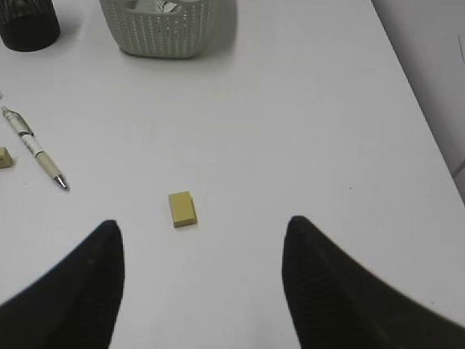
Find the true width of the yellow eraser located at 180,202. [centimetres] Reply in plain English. For the yellow eraser located at 180,202, the width is 2.1 cm.
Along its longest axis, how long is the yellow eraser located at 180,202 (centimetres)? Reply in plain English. Based on the photo, the length of the yellow eraser located at 180,202 is estimated at 3.3 cm.
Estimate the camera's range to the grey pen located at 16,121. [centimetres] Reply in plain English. Seen from the camera, the grey pen located at 16,121 lies at a depth of 44.5 cm.
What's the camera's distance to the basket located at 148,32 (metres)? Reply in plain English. Relative to the camera, the basket located at 148,32 sits at a depth of 0.488 m.
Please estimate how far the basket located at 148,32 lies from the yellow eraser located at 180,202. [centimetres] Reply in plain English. The distance of the basket located at 148,32 from the yellow eraser located at 180,202 is about 23.2 cm.
